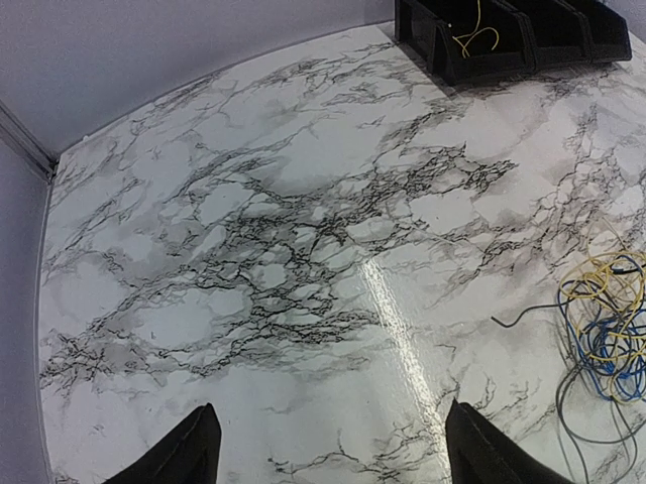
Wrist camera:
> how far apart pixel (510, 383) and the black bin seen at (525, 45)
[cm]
36.7 cm
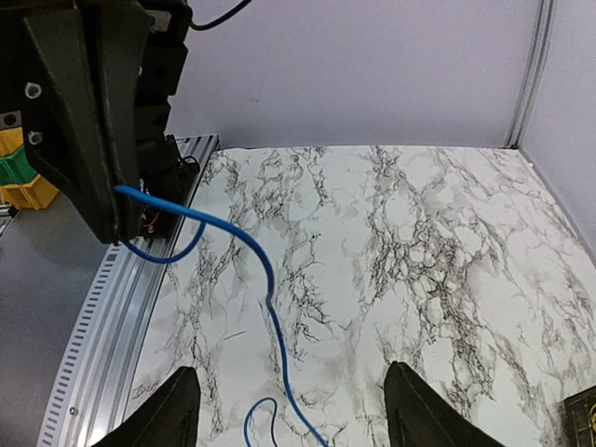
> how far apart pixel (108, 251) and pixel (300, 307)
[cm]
33.8 cm
